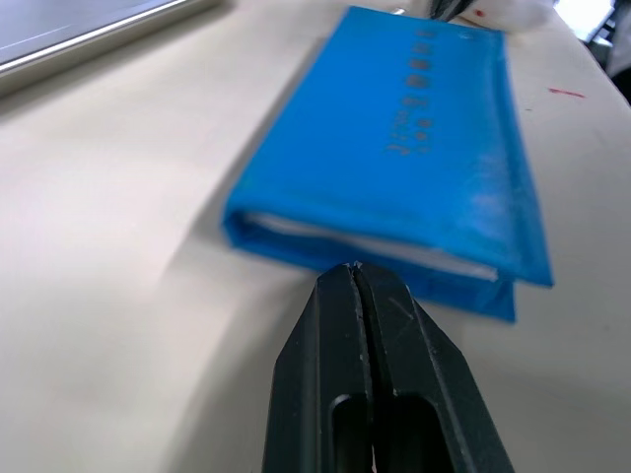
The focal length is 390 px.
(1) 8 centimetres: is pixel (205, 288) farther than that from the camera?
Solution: Yes.
